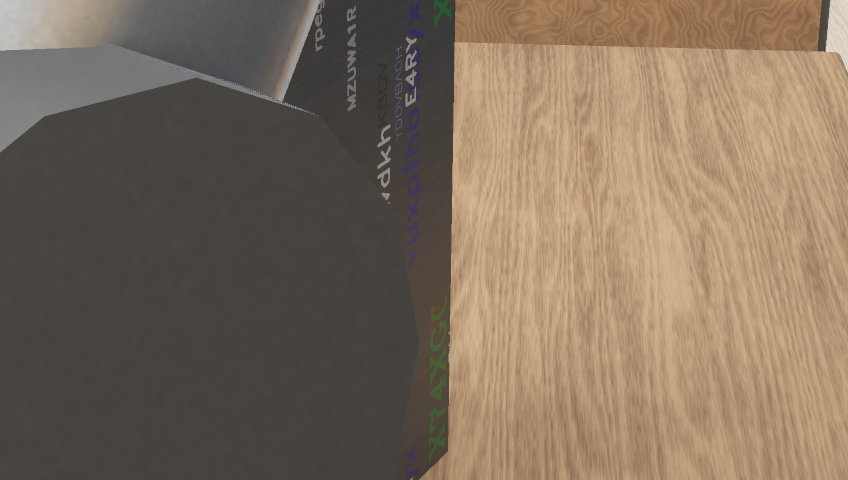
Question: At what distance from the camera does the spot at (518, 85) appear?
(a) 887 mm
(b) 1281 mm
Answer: a

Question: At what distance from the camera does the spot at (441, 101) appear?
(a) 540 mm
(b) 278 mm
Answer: a

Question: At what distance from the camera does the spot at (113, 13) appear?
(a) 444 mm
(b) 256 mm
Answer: b

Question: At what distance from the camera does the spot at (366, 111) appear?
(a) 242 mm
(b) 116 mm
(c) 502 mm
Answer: c

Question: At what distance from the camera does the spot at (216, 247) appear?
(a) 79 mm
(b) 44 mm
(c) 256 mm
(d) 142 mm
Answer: c

